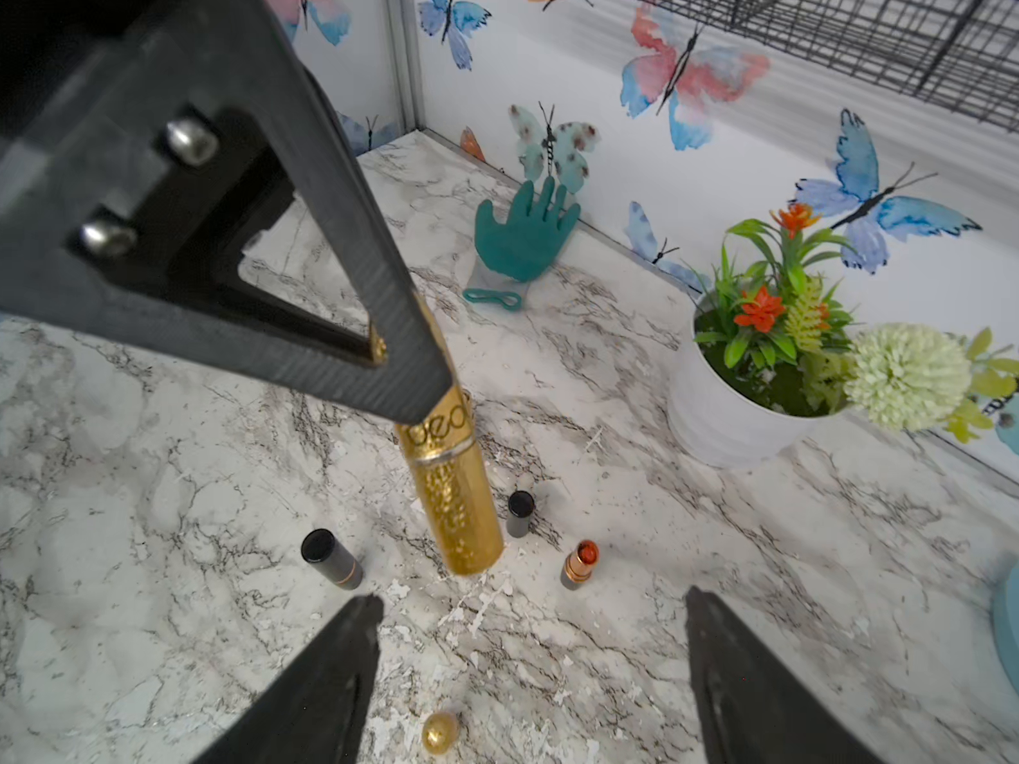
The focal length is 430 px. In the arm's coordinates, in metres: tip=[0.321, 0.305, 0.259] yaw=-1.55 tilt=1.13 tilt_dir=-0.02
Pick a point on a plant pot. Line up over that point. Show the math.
Plant pot: pixel (725, 430)
Spot straight below the gripper: (489, 700)
Offset right in the image: about 0.170 m
Offset up in the image: about 0.155 m
Image right, in the arm's axes = (cos(yaw), sin(yaw)) = (cos(-1.55), sin(-1.55)) = (0.021, -1.000)
Image up, in the arm's axes = (-sin(yaw), cos(yaw)) = (1.000, 0.021)
Move = offset right * image right + offset up * image up = 0.170 * (0.021, -1.000) + 0.155 * (1.000, 0.021) = (0.159, -0.167) m
Target = tip + move = (0.321, 0.305) + (0.159, -0.167) = (0.480, 0.138) m
Length of the move = sqrt(0.159^2 + (-0.167)^2) = 0.231 m
Lined up before moving (within 0.02 m)? 0.231 >= 0.02, so no
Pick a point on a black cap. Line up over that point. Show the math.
Black cap: pixel (520, 500)
Spot straight below the gripper: (489, 700)
Offset right in the image: about 0.015 m
Offset up in the image: about 0.110 m
Image right, in the arm's axes = (cos(yaw), sin(yaw)) = (cos(-1.55), sin(-1.55)) = (0.021, -1.000)
Image up, in the arm's axes = (-sin(yaw), cos(yaw)) = (1.000, 0.021)
Move = offset right * image right + offset up * image up = 0.015 * (0.021, -1.000) + 0.110 * (1.000, 0.021) = (0.110, -0.013) m
Target = tip + move = (0.321, 0.305) + (0.110, -0.013) = (0.431, 0.292) m
Length of the move = sqrt(0.110^2 + (-0.013)^2) = 0.111 m
Lined up before moving (within 0.02 m)? 0.111 >= 0.02, so no
